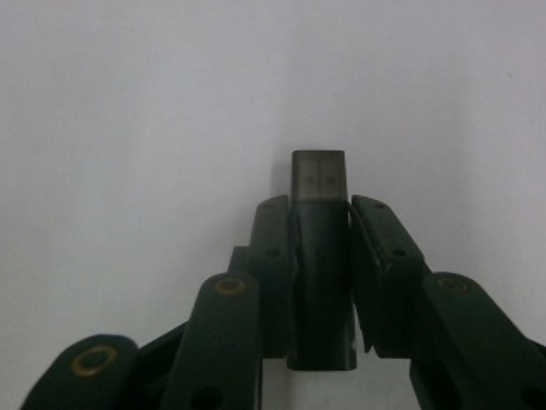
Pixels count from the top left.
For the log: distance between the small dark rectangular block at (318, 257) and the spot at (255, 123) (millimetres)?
Roughly 53 mm.

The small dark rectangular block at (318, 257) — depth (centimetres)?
Roughly 8.7 cm.

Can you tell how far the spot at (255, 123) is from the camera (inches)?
I'd say 4.7 in.

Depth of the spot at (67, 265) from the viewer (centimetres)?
Maybe 10.5 cm.

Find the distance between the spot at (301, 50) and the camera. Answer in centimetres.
I'd estimate 12.8 cm.

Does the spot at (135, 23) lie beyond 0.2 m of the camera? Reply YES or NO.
NO.

